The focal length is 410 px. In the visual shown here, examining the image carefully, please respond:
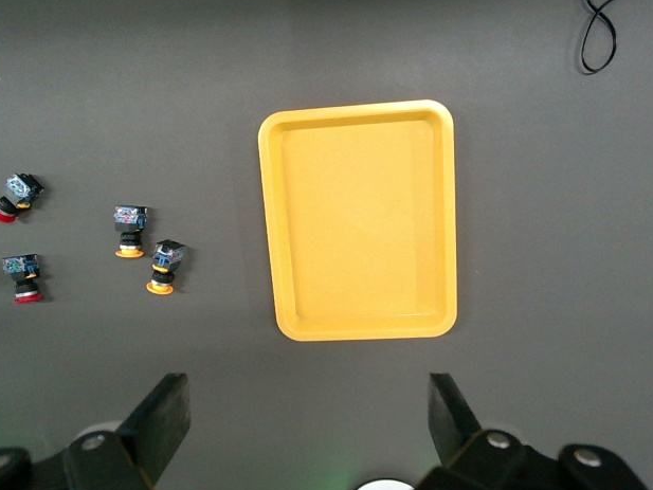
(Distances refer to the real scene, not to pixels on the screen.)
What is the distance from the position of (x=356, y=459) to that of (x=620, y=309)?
471 millimetres

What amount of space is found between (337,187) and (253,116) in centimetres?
15.8

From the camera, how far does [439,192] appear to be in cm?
57.1

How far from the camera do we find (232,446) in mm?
701

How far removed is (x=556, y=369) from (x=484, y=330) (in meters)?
0.126

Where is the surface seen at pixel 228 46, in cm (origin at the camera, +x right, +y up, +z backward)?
(-13.9, 28.2, -57.6)

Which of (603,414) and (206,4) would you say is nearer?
(206,4)

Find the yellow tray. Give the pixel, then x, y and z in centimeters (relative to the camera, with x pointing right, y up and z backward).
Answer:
(360, 221), at (5.0, 3.4, -60.0)

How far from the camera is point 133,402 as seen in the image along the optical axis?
27.76 inches

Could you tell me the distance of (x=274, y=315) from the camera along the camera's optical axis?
25.47 inches

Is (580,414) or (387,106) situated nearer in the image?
(387,106)

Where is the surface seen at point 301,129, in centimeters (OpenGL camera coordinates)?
(-3.6, 16.4, -58.2)

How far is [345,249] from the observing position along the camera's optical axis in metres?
0.611

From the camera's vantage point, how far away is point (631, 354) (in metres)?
0.600

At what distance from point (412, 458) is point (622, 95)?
61.9 cm

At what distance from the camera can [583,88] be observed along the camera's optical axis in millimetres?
539

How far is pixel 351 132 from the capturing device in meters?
0.578
